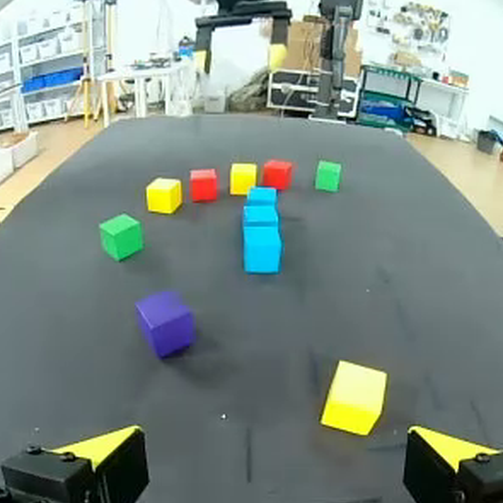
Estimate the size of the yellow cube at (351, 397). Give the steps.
Actual size ≈ 3.2 cm
Edges: (327, 391), (382, 406)
Apparent size = √((382 - 327)² + (406 - 391)²) = 57 px
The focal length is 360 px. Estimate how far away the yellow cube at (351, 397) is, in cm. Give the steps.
Distance = focal length · actual size / apparent size = 360 · 3.2 / 57 = 20.2 cm
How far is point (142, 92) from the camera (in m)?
2.197
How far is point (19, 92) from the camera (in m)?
2.789
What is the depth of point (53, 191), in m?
0.416
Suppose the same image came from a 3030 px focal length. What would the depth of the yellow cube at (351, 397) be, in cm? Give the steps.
Distance = focal length · actual size / apparent size = 3030 · 3.2 / 57 = 170.1 cm
